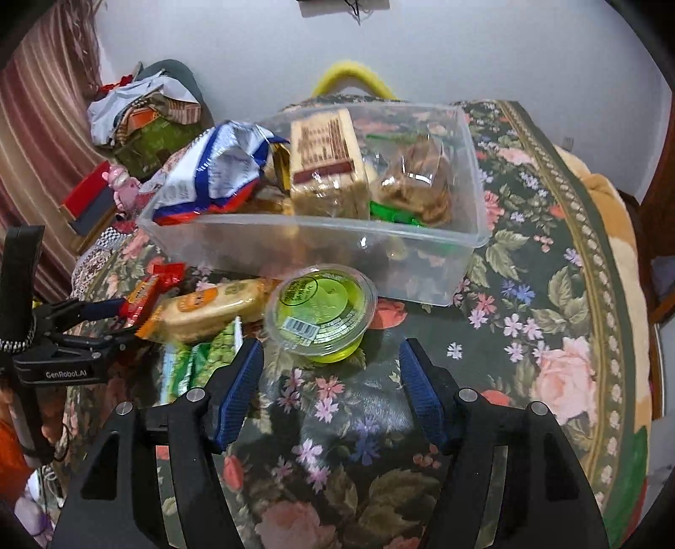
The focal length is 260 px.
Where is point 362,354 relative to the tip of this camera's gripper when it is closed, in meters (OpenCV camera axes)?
(0.017, 0.006, 0.015)

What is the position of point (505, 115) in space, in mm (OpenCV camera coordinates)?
(313, -296, 317)

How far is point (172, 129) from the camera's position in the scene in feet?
3.583

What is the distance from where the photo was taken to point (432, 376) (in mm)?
83

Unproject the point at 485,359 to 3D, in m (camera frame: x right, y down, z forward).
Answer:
(0.088, 0.045, 0.125)

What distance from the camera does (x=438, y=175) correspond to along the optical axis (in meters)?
0.156

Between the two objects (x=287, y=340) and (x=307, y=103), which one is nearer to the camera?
(x=287, y=340)

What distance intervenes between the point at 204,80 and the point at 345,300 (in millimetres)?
1688

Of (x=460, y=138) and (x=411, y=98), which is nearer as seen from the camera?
(x=460, y=138)

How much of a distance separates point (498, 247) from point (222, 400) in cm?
19.8

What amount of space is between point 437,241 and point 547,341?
0.105 meters

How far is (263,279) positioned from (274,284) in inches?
0.46

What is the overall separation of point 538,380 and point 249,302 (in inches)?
7.06

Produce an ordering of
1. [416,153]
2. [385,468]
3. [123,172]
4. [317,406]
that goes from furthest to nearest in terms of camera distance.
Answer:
[123,172], [416,153], [317,406], [385,468]

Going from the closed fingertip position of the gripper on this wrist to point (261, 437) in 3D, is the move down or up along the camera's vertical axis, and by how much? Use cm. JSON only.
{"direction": "down", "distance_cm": 5.1}

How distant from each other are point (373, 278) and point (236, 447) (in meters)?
0.128

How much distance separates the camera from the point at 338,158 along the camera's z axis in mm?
120

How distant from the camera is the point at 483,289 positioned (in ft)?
0.498

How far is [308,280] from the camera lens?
0.470 ft

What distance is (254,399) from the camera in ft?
0.453

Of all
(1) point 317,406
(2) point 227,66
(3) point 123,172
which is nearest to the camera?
(1) point 317,406

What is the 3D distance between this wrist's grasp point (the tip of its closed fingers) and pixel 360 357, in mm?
23

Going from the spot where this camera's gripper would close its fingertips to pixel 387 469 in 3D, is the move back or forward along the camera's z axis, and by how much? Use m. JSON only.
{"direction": "back", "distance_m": 0.026}

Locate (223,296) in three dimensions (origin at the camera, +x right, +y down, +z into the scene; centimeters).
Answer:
(-6.7, 1.0, 15.5)

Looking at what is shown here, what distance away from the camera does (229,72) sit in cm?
103.0

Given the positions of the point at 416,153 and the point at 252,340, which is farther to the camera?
the point at 416,153

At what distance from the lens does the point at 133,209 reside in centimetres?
75.5
